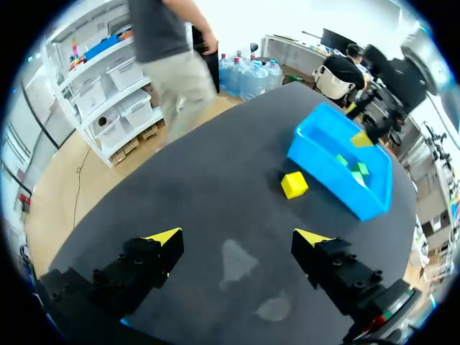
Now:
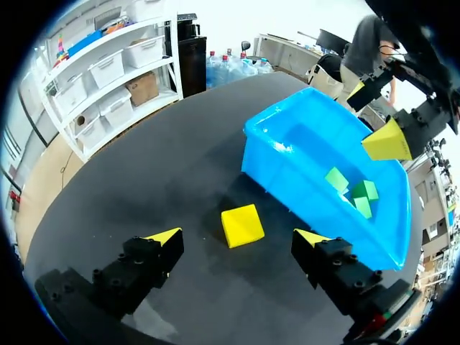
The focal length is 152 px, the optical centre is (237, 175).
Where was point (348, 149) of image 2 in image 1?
[348, 143]
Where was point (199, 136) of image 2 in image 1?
[256, 135]
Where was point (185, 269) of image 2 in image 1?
[264, 212]
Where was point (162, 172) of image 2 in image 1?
[238, 157]
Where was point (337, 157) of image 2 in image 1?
[340, 147]
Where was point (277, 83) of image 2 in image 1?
[296, 94]
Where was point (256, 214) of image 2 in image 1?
[302, 176]
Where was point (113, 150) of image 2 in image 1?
[187, 143]
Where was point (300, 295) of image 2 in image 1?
[328, 228]
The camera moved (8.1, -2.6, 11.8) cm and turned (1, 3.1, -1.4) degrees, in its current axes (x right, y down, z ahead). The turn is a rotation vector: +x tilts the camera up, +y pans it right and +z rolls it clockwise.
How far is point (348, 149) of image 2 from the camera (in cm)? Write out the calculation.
Match in image 1: (348, 143)
Lens distortion: too large to triangulate
Estimated depth ≈ 20.0 cm
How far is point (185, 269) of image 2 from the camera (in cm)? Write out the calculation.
Match in image 1: (264, 212)
Lens distortion: too large to triangulate
Estimated depth ≈ 12.1 cm
